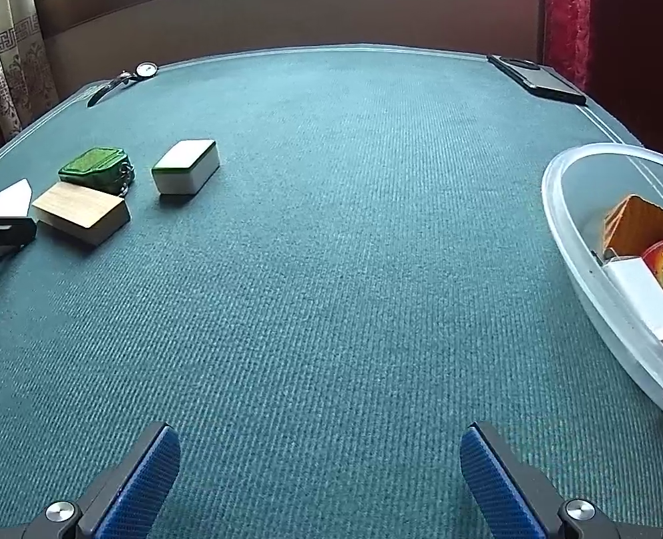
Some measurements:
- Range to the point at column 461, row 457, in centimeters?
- approximately 11.2 centimeters
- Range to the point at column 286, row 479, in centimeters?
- approximately 11.8 centimeters
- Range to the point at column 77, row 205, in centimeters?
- approximately 22.4 centimeters
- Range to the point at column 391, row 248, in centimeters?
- approximately 19.7 centimeters
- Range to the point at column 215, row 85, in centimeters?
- approximately 42.5 centimeters
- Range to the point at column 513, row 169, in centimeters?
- approximately 25.7 centimeters
